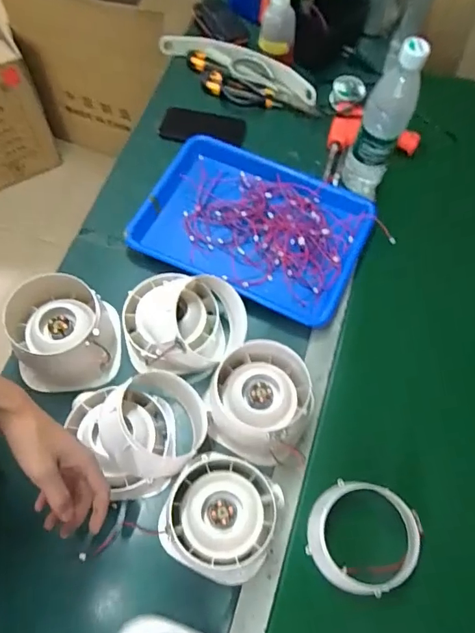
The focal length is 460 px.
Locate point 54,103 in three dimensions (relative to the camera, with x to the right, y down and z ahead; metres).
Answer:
(-0.626, -0.716, 1.627)

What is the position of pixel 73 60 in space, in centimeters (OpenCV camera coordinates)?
(-49.2, -75.6, 144.4)

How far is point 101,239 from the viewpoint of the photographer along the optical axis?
72.6 centimetres

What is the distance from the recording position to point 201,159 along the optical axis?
0.801m

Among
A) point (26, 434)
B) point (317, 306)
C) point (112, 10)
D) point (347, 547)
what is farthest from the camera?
point (112, 10)

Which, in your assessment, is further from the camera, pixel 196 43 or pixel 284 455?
pixel 196 43

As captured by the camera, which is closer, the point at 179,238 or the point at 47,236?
the point at 179,238

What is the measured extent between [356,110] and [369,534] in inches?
26.51

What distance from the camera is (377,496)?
0.579 meters

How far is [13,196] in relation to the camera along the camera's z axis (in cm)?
164.1

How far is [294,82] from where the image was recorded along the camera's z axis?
2.816 feet

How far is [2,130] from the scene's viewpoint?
1.494 metres

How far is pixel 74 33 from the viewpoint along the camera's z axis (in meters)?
1.356

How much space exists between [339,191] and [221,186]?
191 mm

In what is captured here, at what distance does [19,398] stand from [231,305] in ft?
1.007

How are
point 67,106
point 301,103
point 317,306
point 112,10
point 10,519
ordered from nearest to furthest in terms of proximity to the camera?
point 10,519
point 317,306
point 301,103
point 112,10
point 67,106

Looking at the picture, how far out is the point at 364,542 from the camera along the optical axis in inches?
21.79

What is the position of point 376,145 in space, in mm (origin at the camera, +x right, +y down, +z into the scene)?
(201, -244, 695)

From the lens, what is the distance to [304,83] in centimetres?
85.2

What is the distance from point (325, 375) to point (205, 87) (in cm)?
58.4

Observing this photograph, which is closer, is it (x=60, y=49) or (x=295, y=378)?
(x=295, y=378)

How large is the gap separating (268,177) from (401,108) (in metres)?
0.213

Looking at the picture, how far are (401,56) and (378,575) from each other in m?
0.636
